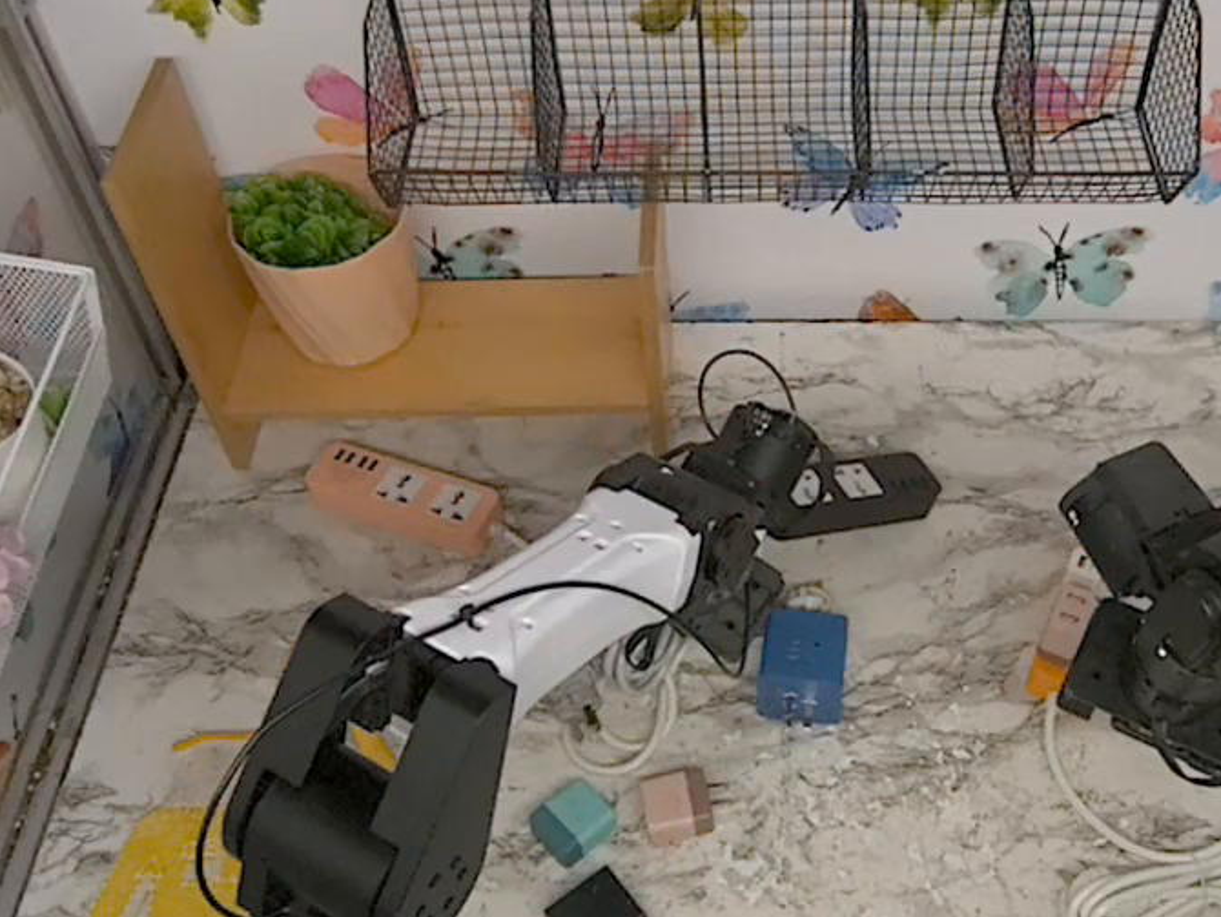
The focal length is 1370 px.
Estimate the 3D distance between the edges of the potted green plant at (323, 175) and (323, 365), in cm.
14.7
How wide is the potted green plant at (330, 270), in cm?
12.3
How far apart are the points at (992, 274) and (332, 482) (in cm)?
60.2
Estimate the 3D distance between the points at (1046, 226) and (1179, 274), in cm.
13.0
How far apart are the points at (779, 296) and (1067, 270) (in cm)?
26.1
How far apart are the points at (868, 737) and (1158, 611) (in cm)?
37.5
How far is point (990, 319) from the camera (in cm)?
125.8
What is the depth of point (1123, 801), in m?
0.956
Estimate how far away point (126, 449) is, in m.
1.226
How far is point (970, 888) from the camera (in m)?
0.918
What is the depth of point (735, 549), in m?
0.742
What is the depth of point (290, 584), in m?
1.072
